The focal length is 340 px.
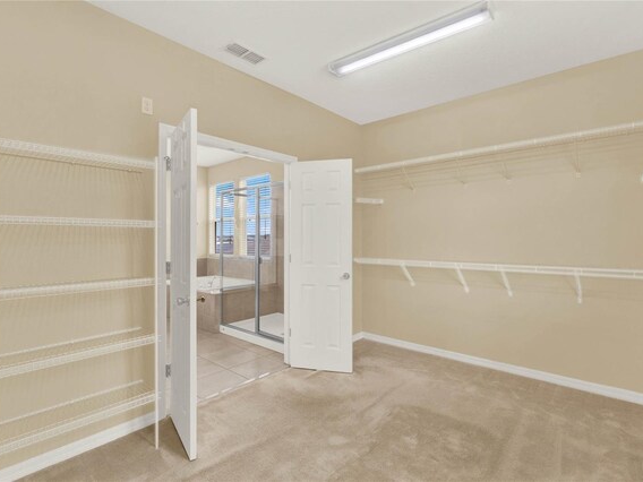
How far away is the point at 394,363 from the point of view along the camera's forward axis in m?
3.60

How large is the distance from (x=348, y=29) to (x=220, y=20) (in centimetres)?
91

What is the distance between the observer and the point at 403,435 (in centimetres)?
231

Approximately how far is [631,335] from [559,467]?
59.6 inches

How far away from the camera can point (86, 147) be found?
7.28ft

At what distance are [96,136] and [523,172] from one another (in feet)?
11.9

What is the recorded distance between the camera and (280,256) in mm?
4416

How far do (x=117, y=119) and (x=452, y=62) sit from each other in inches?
106

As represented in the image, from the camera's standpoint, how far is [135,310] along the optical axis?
95.0 inches

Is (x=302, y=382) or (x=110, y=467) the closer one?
(x=110, y=467)

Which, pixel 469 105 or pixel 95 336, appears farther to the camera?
pixel 469 105

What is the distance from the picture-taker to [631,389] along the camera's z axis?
2.75 m

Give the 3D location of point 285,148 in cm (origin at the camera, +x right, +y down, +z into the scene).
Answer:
(-37, -96, 351)

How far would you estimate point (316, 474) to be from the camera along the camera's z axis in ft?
6.34

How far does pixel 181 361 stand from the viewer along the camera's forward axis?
7.42 feet

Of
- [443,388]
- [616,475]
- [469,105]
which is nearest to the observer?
[616,475]

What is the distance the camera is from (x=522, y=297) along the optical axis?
3.29 meters

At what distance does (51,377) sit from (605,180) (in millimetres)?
4372

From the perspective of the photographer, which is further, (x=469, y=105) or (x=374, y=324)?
(x=374, y=324)

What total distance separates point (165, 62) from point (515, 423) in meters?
3.75

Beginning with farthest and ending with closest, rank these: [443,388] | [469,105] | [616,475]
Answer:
[469,105]
[443,388]
[616,475]

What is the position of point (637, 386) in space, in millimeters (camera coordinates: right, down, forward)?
(2607, 1197, 2720)

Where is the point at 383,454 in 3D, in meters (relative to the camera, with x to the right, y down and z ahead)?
(0.39, 1.34, 2.11)
